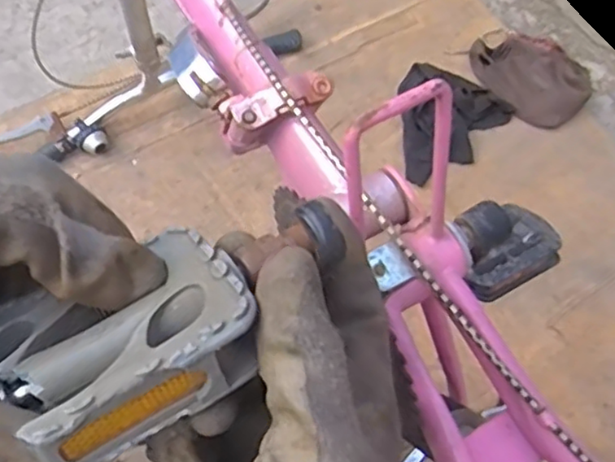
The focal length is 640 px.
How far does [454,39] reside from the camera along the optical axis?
111.1 centimetres

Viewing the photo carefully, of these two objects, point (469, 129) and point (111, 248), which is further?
point (469, 129)

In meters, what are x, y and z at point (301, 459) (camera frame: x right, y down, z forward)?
(-0.002, 0.064, 0.178)

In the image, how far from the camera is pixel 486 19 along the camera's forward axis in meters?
1.144

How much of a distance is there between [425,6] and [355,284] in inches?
39.44

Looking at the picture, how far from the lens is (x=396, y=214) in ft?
1.281

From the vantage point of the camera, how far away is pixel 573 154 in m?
1.013

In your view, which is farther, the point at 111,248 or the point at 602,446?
the point at 602,446

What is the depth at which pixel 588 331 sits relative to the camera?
2.956 feet

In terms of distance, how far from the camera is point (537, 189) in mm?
1002

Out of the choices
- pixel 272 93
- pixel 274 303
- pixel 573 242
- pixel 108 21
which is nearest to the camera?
pixel 274 303

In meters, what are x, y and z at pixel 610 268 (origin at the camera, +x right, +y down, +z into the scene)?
(0.448, 0.056, 0.943)

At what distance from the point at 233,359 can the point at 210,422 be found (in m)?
0.020

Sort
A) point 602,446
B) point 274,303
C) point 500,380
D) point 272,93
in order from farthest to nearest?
point 602,446, point 272,93, point 500,380, point 274,303

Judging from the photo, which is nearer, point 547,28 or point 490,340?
point 490,340

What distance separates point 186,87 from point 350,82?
25.86 inches

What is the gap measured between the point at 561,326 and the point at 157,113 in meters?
0.690

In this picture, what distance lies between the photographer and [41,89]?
1039 mm

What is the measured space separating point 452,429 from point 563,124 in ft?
2.641

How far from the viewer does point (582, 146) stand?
1.019m

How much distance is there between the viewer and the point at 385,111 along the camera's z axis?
0.918 feet

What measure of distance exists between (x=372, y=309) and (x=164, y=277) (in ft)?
0.274

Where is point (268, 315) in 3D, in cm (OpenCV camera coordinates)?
(-1.1, 2.5, 19.0)
